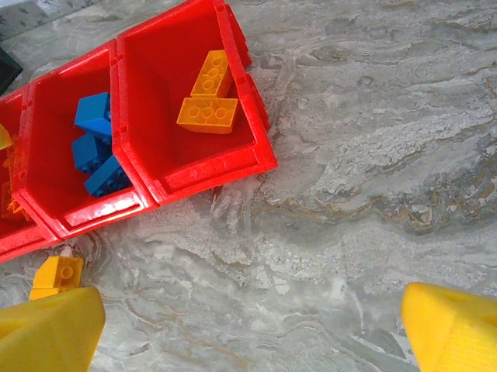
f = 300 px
Prompt: Along the gripper's forward direction, how far do the fingertips have left to the blue brick located at (90, 151) in cm? No need to be exact. Number only.
Response: 25

Prompt: Tell me which way, left or right, the TCP should go for the blue brick located at (90, 151).
Response: left

